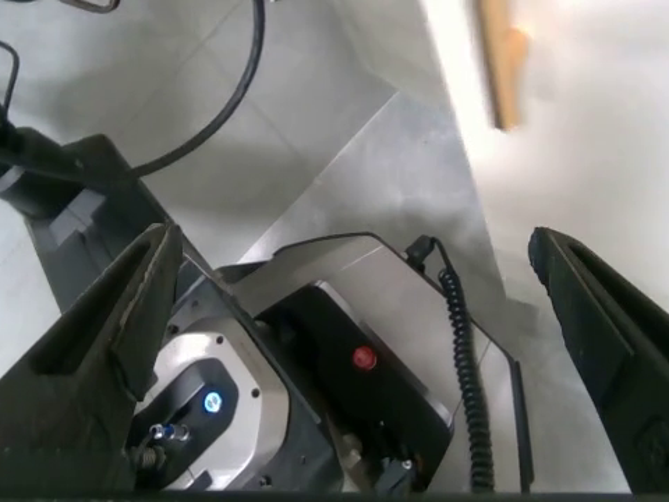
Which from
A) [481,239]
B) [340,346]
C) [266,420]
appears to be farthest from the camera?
[481,239]

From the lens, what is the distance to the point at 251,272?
25.93 inches

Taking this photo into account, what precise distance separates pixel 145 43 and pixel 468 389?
1.883 feet

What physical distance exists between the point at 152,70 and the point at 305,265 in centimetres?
33.4

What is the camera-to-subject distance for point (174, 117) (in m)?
0.670

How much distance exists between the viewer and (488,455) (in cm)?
46.1

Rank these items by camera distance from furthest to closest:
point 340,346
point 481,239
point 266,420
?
point 481,239 > point 340,346 > point 266,420

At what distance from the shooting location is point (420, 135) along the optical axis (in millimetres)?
907

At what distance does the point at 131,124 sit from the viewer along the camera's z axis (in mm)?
637

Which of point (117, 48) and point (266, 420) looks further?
point (117, 48)

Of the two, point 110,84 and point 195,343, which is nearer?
point 195,343

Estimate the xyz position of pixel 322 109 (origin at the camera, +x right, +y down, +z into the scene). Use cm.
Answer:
(-2.1, -25.4, 81.9)

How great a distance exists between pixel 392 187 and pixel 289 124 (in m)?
0.240

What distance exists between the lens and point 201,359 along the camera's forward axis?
40.1 centimetres

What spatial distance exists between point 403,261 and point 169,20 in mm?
430

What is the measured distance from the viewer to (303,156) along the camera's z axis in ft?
2.843

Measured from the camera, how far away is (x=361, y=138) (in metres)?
0.928

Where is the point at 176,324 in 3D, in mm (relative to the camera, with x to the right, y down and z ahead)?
(-148, 68, 426)

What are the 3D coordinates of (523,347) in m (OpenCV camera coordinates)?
(0.290, 0.149, 0.705)

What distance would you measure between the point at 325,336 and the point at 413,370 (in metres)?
0.119

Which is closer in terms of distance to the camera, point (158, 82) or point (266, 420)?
point (266, 420)

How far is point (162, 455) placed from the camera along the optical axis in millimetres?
396

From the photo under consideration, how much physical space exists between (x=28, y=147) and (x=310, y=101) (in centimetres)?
46.9
